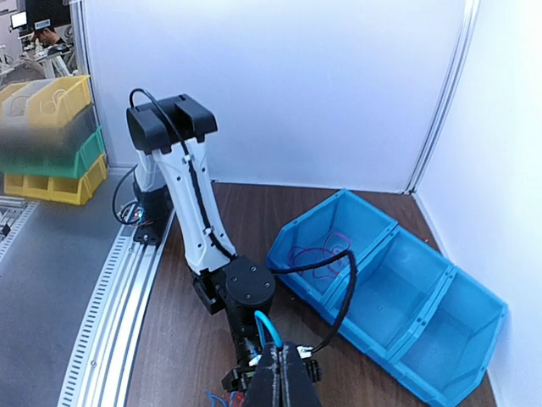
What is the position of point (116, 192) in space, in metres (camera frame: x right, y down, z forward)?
(-0.463, -0.028, 0.751)

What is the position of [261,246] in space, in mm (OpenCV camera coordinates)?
(-32, 102, 651)

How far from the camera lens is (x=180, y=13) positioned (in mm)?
560

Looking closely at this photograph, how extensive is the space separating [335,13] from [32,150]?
84.8 centimetres

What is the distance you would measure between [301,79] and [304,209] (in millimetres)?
338

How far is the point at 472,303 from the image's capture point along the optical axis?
47.6cm

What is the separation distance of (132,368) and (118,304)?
137mm

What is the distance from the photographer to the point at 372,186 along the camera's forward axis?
914 mm

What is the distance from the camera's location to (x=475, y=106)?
0.58 metres

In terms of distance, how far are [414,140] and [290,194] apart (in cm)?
42.1

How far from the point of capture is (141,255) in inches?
23.13

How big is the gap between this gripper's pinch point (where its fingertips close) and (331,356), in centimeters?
44.4

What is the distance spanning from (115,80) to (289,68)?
0.47 m

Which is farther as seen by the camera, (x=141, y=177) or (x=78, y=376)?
(x=141, y=177)

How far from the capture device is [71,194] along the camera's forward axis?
0.64 m

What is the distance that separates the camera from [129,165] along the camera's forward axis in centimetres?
83.0

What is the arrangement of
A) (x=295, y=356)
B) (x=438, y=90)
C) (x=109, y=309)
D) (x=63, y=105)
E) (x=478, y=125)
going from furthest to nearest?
(x=438, y=90) > (x=478, y=125) > (x=63, y=105) > (x=109, y=309) > (x=295, y=356)

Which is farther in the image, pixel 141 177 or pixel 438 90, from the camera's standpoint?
pixel 438 90

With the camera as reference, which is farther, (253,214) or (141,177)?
(253,214)

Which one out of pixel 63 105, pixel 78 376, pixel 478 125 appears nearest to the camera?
pixel 78 376

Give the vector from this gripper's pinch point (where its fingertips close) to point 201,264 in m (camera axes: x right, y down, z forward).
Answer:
(-0.098, 0.027, 0.272)

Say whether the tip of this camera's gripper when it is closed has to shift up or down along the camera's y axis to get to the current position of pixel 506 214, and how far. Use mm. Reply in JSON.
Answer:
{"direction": "up", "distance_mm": 26}

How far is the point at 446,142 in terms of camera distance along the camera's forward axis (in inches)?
28.38

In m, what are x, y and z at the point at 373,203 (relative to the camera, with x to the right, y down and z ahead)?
(0.289, 0.007, 0.819)

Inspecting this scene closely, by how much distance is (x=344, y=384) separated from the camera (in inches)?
16.57

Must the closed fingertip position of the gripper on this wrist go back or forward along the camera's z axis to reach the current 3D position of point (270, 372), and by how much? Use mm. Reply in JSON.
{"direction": "back", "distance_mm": 21}

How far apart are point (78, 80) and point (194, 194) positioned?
572 millimetres
